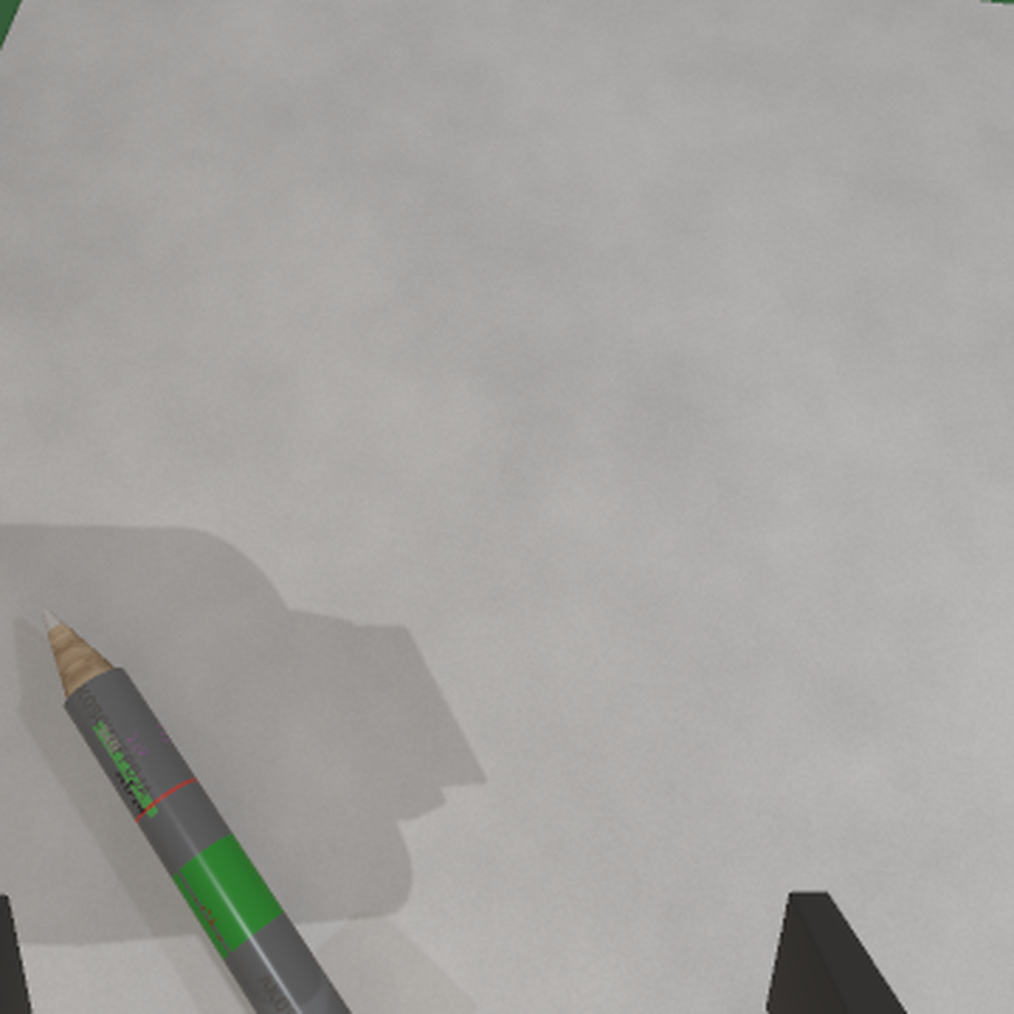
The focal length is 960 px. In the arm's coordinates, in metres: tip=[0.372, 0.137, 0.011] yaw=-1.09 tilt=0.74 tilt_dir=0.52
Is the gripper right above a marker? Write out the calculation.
Marker: pixel (190, 835)
Where the gripper would land if it went straight down: (410, 926)
Gap right in the picture ≈ -0.039 m
Gap up in the picture ≈ 0.016 m
Picture right, in the arm's axes = (cos(yaw), sin(yaw)) = (cos(-1.09), sin(-1.09)) = (0.462, -0.887)
Picture up, in the arm's axes = (-sin(yaw), cos(yaw)) = (0.887, 0.462)
Move = gap right * picture right + gap up * picture up = -0.039 * (0.462, -0.887) + 0.016 * (0.887, 0.462) = (-0.004, 0.042) m
Goal = tip + move = (0.372, 0.137) + (-0.004, 0.042) = (0.368, 0.179) m
Distance to move = sqrt((-0.004)^2 + 0.042^2) = 0.042 m
Lined up (within 0.02 m)? 0.042 >= 0.02, so no
